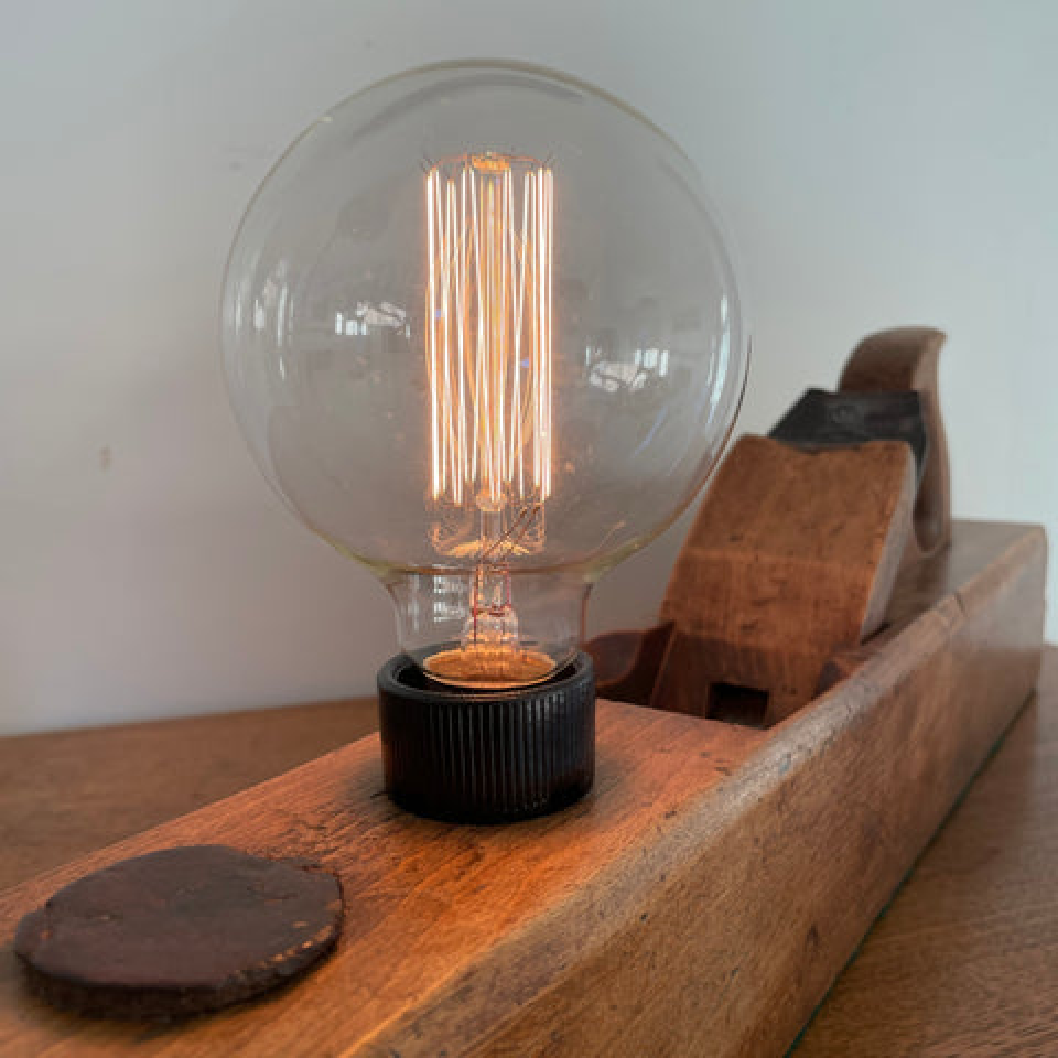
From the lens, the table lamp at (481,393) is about 15.0 in away.
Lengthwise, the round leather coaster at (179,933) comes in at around 2.5 in.
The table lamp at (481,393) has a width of 4.7 in.
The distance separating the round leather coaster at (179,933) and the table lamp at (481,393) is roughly 5.7 in.
